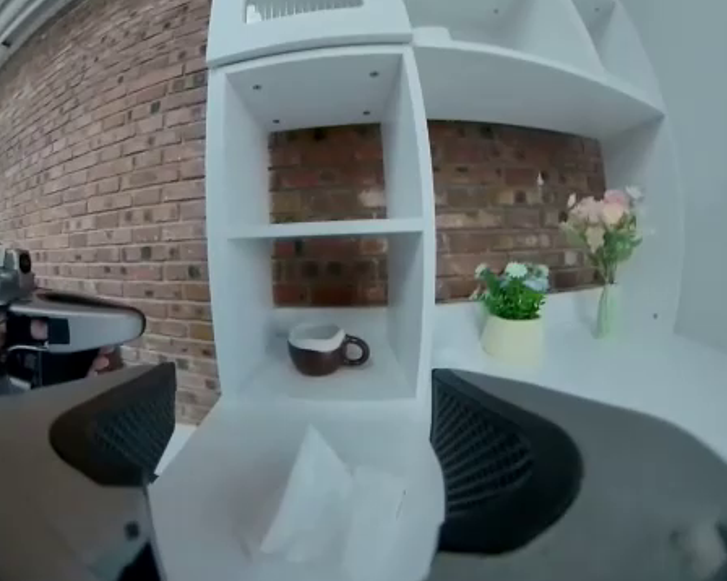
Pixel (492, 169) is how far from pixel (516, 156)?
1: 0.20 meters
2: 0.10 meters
2
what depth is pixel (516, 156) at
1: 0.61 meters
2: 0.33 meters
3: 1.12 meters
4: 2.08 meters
1
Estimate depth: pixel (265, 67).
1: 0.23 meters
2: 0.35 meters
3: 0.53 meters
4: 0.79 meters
1
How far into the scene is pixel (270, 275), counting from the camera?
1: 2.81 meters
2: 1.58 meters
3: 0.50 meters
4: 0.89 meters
3
